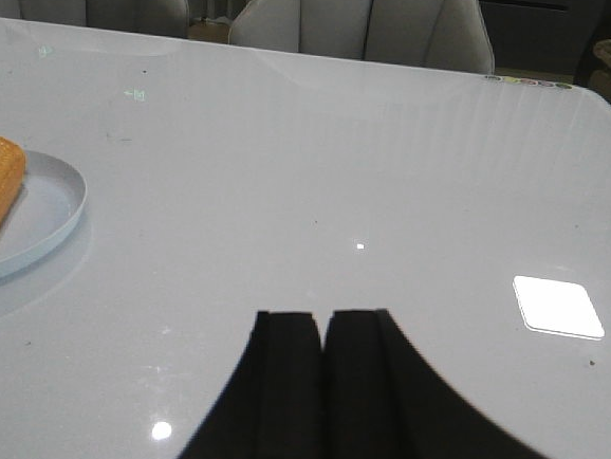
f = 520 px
Work out how far the plate seen at (54, 210) is from the camera's viewpoint. Answer in a sentence. -> The camera is separated from the plate seen at (54, 210) by 0.423 m.
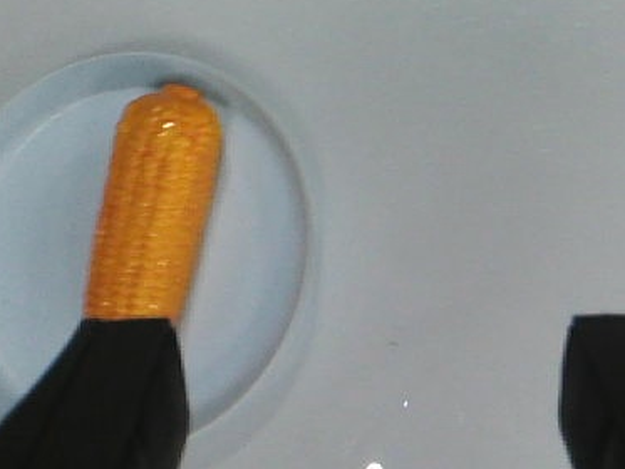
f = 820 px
Work out how far the surface at (141, 339) is from the camera's viewpoint. Answer in a sentence. -> The camera is separated from the surface at (141, 339) by 0.109 m.
